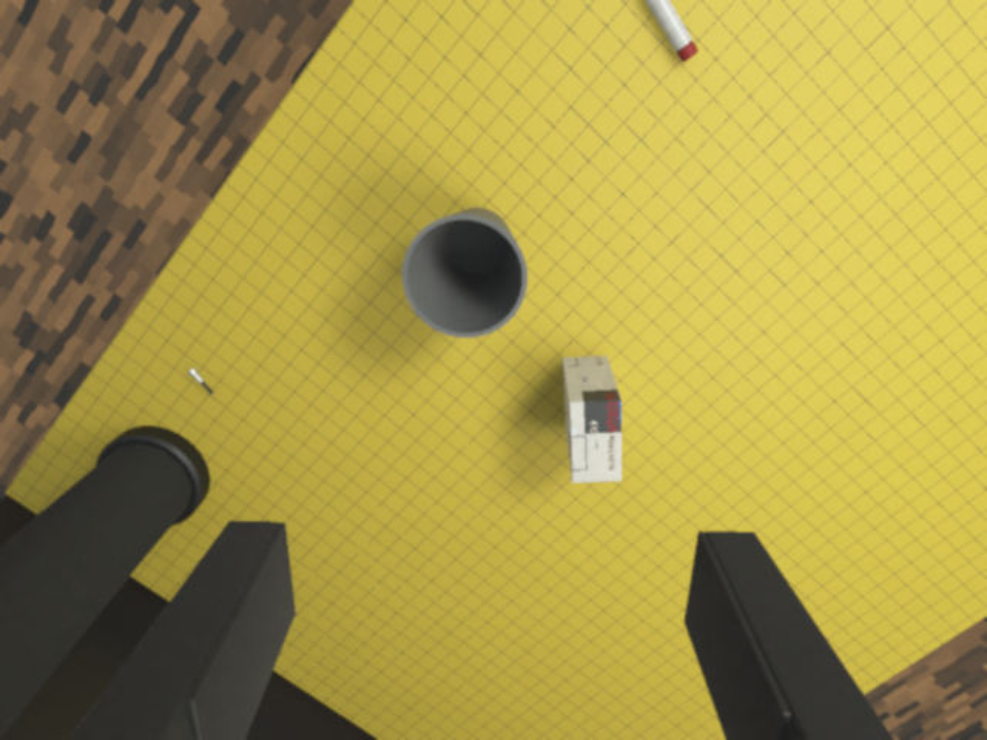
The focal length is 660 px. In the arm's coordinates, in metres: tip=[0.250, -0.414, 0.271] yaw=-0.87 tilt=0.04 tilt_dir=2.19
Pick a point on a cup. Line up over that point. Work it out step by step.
Cup: pixel (464, 273)
Going straight down, the gripper lands at: (516, 244)
Gap right in the image: about -0.038 m
Gap up in the image: about -0.042 m
Image right, in the arm's axes = (cos(yaw), sin(yaw)) = (cos(-0.87), sin(-0.87)) = (0.645, -0.764)
Image up, in the arm's axes = (-sin(yaw), cos(yaw)) = (0.764, 0.645)
Move = gap right * image right + gap up * image up = -0.038 * (0.645, -0.764) + (-0.042) * (0.764, 0.645) = (-0.057, 0.002) m
Goal = tip + move = (0.250, -0.414) + (-0.057, 0.002) = (0.193, -0.412) m
Distance to move = sqrt((-0.057)^2 + 0.002^2) = 0.057 m
Lined up before the move (within 0.02 m)? 0.057 >= 0.02, so no
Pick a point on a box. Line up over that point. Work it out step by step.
Box: pixel (592, 420)
Going straight down, the gripper lands at: (516, 244)
Gap right in the image: about 0.055 m
Gap up in the image: about -0.120 m
Image right, in the arm's axes = (cos(yaw), sin(yaw)) = (cos(-0.87), sin(-0.87)) = (0.645, -0.764)
Image up, in the arm's axes = (-sin(yaw), cos(yaw)) = (0.764, 0.645)
Move = gap right * image right + gap up * image up = 0.055 * (0.645, -0.764) + (-0.120) * (0.764, 0.645) = (-0.056, -0.119) m
Goal = tip + move = (0.250, -0.414) + (-0.056, -0.119) = (0.194, -0.533) m
Distance to move = sqrt((-0.056)^2 + (-0.119)^2) = 0.132 m
Lined up before the move (within 0.02 m)? 0.132 >= 0.02, so no
